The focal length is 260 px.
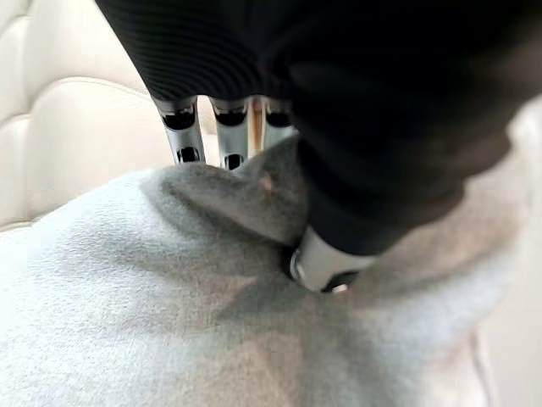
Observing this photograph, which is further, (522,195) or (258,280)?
(522,195)

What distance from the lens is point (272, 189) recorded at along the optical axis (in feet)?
0.28

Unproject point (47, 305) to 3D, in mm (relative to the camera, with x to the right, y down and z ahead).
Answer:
(-69, 26, 80)

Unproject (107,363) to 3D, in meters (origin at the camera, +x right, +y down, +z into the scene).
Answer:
(-0.048, 0.041, 0.075)

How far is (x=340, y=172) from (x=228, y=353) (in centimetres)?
6.5

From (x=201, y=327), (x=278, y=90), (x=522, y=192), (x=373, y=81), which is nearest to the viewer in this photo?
(x=373, y=81)

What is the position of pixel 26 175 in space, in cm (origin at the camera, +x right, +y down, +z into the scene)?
(-35.2, -5.9, 37.4)

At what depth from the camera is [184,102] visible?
83mm

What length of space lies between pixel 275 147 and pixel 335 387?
0.08m

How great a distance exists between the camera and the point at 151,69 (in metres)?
0.07

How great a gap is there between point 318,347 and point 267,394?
2.1cm

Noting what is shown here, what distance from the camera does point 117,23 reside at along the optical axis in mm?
58

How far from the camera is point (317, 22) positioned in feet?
0.12

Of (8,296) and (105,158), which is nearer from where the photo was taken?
(8,296)

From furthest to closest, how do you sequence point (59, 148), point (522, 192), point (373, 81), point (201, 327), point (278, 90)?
1. point (59, 148)
2. point (522, 192)
3. point (201, 327)
4. point (278, 90)
5. point (373, 81)

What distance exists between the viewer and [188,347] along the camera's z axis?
0.264 feet

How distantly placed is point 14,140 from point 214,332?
1.655ft

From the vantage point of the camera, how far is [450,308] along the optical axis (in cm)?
9.8

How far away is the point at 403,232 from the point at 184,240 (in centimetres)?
6.5

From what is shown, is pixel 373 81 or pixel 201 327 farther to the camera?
pixel 201 327

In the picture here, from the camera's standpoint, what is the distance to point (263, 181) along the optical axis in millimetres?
85

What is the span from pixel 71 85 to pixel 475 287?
0.47 m

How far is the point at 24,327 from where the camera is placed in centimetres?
7.4
